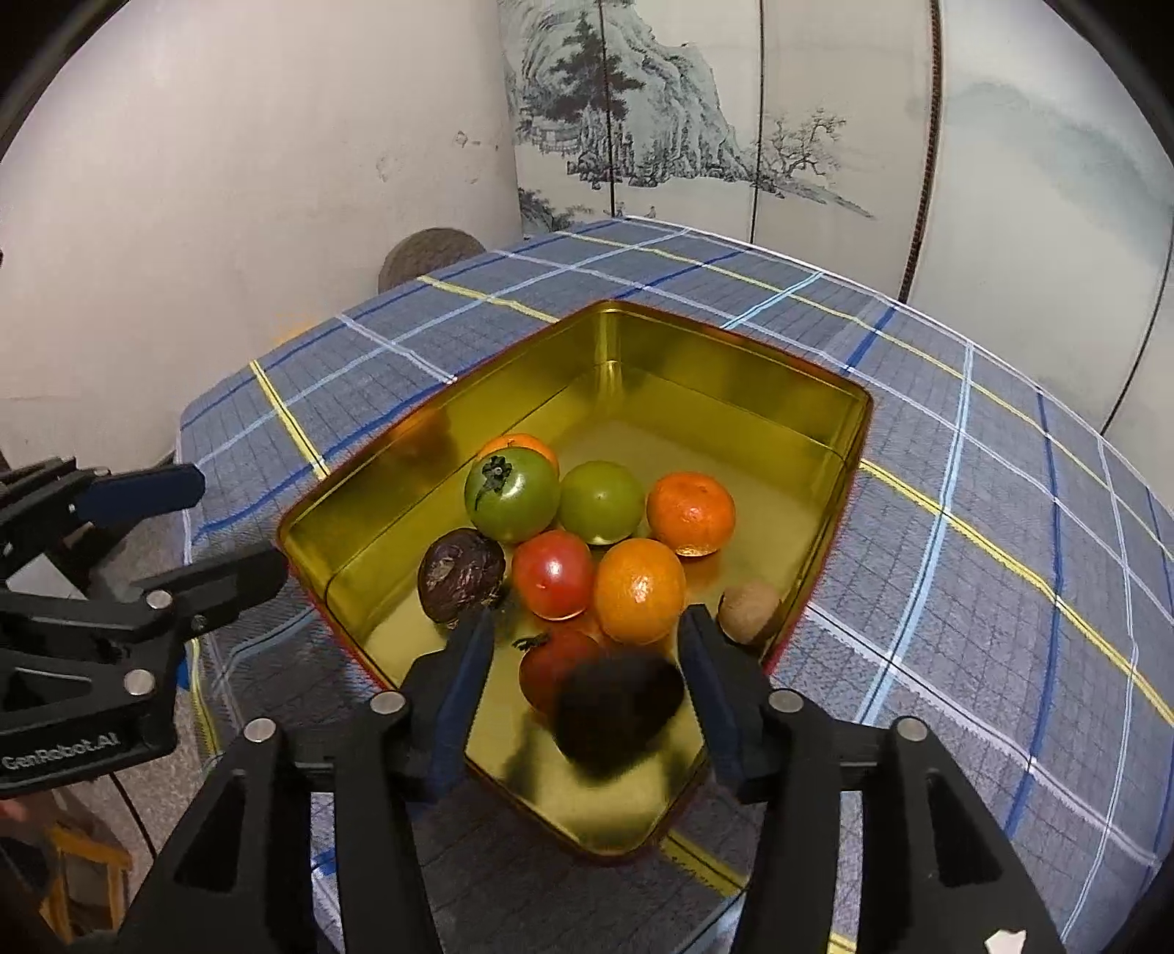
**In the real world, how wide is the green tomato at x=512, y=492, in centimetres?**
Around 3.4 centimetres, I'd say.

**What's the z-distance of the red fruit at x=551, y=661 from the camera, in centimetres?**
13.8 centimetres, roughly.

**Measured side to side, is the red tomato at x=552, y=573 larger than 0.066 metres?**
no

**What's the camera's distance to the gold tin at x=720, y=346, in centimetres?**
24.1 centimetres from the camera.

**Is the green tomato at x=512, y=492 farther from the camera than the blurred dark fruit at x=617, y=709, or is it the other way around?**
It would be the green tomato.

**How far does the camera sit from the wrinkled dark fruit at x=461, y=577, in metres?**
Estimated at 0.160 metres.

